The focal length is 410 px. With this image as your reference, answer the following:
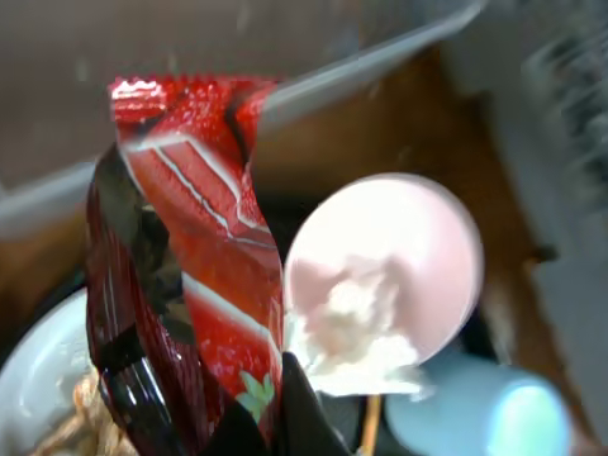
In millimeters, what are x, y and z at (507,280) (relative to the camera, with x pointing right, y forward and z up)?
(167, 348, -43)

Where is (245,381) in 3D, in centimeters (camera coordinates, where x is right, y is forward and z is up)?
(-1.1, 7.3, -2.8)

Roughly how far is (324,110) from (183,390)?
0.270m

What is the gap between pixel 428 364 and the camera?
0.285 metres

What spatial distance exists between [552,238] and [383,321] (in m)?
0.175

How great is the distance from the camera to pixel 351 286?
10.66 inches

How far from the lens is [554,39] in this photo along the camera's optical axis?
285 mm

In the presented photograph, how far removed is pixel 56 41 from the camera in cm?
25.5

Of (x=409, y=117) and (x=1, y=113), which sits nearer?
(x=1, y=113)

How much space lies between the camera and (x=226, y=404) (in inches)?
2.80

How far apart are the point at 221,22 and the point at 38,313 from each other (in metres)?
0.230

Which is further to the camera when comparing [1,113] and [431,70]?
[431,70]

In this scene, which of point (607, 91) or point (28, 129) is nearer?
point (28, 129)

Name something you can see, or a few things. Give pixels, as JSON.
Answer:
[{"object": "red wrapper", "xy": [189, 241]}]

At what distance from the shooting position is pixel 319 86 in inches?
8.14

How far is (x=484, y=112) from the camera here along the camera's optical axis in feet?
1.169

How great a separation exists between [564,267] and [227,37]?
313mm

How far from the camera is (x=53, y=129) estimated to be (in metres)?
0.248
